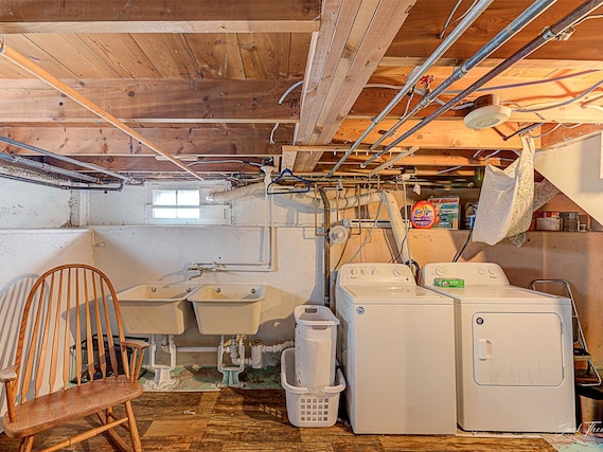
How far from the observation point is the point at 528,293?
2.30 m

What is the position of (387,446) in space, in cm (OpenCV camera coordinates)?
(54, 138, 197)

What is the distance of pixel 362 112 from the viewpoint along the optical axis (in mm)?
1495

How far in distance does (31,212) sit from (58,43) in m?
2.30

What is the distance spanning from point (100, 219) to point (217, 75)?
8.18ft

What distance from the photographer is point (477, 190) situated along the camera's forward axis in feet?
10.6

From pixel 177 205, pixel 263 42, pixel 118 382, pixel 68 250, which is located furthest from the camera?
pixel 177 205

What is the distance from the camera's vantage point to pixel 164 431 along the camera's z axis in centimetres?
206

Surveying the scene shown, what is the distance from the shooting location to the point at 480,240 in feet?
8.56

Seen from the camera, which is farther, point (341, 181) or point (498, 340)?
point (341, 181)

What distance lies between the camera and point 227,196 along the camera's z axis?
9.90ft

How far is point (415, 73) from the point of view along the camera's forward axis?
3.54 ft

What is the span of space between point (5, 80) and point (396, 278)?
2780 millimetres

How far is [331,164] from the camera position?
272 centimetres

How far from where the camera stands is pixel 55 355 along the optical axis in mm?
1979

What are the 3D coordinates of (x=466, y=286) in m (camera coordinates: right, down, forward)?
(1.36, 0.50, 2.62)

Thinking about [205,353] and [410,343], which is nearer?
[410,343]

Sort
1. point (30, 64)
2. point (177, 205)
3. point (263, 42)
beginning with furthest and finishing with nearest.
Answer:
1. point (177, 205)
2. point (263, 42)
3. point (30, 64)

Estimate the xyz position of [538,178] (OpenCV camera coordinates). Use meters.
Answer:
(2.08, -0.42, 2.82)

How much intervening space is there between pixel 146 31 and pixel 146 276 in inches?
102

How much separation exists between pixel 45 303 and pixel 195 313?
44.0 inches

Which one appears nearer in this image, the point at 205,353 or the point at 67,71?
the point at 67,71

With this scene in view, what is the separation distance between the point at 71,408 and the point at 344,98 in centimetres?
205
